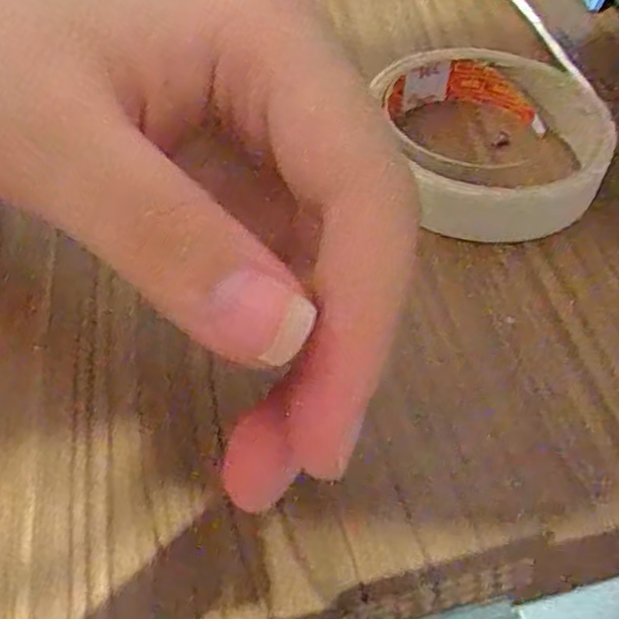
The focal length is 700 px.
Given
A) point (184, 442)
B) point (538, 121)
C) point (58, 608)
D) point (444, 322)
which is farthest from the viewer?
point (538, 121)

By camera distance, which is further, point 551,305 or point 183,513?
point 551,305

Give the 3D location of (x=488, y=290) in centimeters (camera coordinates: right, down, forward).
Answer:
(5.7, -0.6, 22.4)

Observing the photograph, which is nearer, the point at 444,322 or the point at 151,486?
the point at 151,486

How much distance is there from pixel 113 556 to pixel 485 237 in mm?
151

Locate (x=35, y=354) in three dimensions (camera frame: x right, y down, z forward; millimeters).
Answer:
(-82, 13, 209)

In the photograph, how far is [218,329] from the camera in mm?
100

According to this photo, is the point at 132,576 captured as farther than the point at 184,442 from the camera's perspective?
No

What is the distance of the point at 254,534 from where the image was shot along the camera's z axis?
0.573ft

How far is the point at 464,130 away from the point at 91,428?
0.592 feet

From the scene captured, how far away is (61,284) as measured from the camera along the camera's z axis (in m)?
0.21

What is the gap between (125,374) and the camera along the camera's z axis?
20.3 centimetres

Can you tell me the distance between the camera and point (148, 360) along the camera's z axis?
0.20 meters

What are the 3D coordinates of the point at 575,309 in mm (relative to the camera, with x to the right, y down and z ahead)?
(84, 0, 221)

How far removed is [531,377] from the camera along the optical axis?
8.07 inches

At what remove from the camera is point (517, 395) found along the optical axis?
201 mm

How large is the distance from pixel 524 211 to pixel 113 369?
0.456 feet

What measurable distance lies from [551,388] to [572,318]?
0.03 meters

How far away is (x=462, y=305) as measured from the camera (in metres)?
0.22

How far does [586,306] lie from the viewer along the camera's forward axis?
22.2 cm

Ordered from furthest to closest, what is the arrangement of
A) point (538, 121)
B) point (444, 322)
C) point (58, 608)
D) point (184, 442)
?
point (538, 121)
point (444, 322)
point (184, 442)
point (58, 608)

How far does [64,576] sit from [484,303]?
14.1cm
